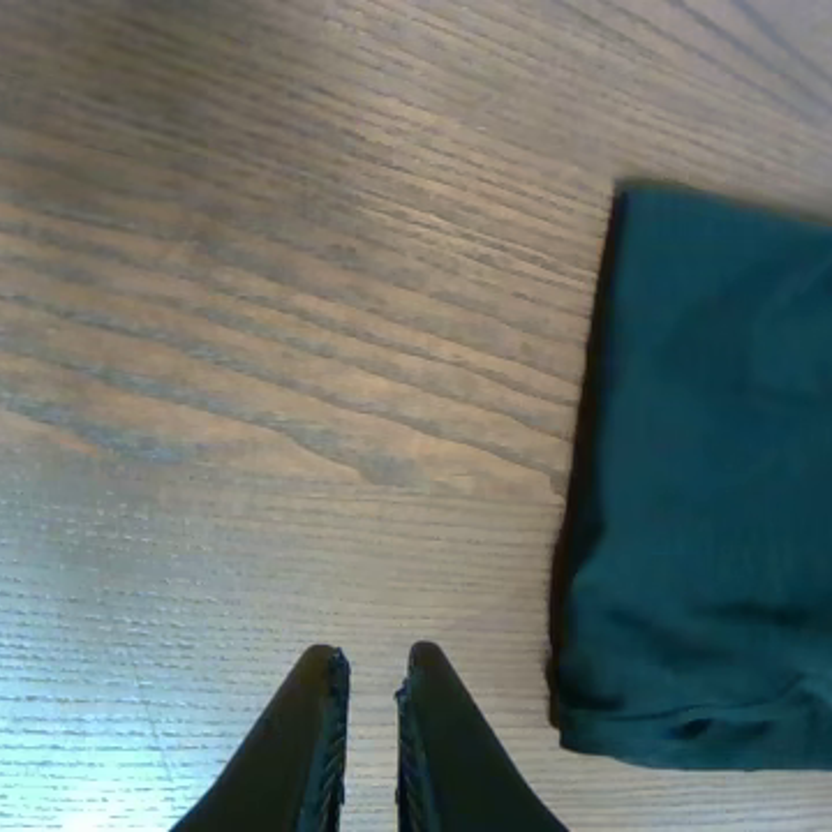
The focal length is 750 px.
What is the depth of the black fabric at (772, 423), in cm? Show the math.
Real size ≈ 24.6 cm
Edge pixels: (747, 768), (788, 220)
Size in pixels = √((788 - 747)² + (768 - 220)²) = 550 px
Depth = focal length · real size / size in pixels = 750 · 24.6 / 550 = 33.5 cm
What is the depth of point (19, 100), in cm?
22.1
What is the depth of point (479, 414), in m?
0.283
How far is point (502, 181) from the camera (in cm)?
28.5
